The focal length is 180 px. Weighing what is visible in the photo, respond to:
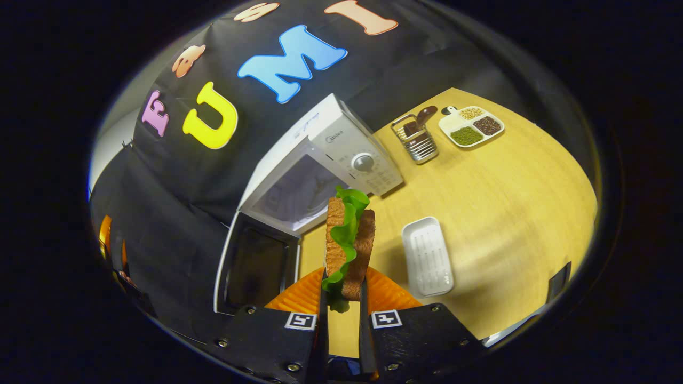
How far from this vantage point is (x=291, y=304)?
75 mm

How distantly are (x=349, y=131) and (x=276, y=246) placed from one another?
0.429 metres

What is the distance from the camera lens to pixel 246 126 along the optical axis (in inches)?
22.08

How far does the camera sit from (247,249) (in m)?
0.403

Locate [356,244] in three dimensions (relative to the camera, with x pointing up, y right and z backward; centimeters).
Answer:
(-3.9, 1.0, -11.5)

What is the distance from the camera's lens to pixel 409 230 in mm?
326

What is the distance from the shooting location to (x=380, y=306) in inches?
2.89

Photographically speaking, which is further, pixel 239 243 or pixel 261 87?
pixel 261 87

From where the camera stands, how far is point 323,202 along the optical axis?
1.709ft

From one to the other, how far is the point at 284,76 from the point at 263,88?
0.093m

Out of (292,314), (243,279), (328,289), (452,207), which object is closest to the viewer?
(292,314)

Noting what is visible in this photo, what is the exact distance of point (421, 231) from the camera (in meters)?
0.312

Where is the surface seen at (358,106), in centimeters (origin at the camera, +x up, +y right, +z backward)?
(37.0, 5.9, -55.8)

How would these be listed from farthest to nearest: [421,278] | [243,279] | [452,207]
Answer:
1. [243,279]
2. [452,207]
3. [421,278]

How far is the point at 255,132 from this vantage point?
588mm

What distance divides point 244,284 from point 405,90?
2.887ft

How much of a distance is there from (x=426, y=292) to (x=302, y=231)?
43.5cm

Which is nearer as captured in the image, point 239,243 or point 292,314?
point 292,314

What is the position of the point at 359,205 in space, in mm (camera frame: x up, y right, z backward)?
(-8, 12, -121)

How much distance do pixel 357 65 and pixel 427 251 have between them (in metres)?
0.671

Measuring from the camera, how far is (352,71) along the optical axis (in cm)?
46.0

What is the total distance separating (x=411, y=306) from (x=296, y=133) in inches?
16.72
